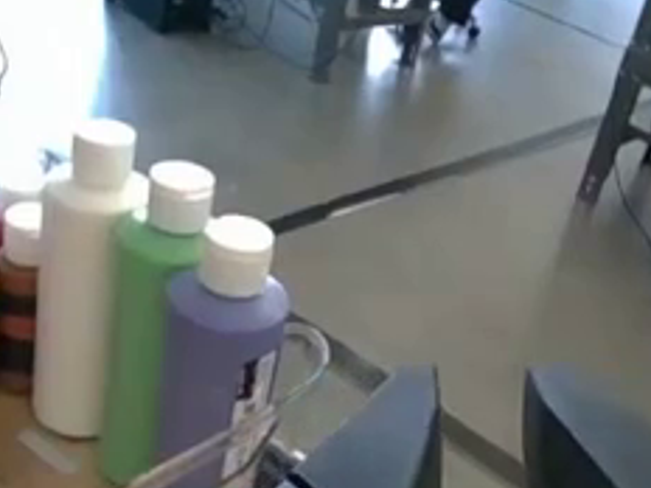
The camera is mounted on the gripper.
(1) Let me know whether the white cap near 239,236 exceeds 0.01 m in width.
Solution: yes
(2) Please report the distance between the lens and the white cap near 239,236. Reply in plain English.
Solution: It's 0.355 m away.
(3) The tall teal bottle near 158,242 is how far from the camera? Reply in plain English.
Solution: 0.385 m from the camera.
